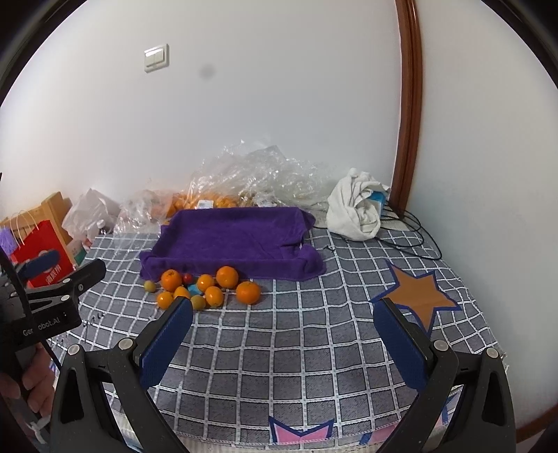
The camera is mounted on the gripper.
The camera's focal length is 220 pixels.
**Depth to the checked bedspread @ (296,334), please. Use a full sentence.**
The depth of the checked bedspread @ (296,334) is 29.6 centimeters.

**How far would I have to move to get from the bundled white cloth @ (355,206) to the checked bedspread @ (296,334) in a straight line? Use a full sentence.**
From the bundled white cloth @ (355,206) to the checked bedspread @ (296,334) it is 33.5 centimeters.

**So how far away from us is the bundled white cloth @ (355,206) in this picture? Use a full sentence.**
The bundled white cloth @ (355,206) has a depth from the camera of 49.7 centimeters.

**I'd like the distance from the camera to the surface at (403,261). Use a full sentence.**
The distance from the camera to the surface at (403,261) is 42.4 centimeters.

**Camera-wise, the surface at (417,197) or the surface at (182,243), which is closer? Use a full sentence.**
Of the surface at (417,197) and the surface at (182,243), the lower depth value goes to the surface at (182,243).

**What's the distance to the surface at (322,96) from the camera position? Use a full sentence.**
From where the picture was taken, the surface at (322,96) is about 53.8 centimeters away.

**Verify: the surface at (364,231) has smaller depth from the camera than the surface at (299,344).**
No

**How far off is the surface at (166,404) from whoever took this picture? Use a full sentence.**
The surface at (166,404) sits 18.9 centimeters from the camera.

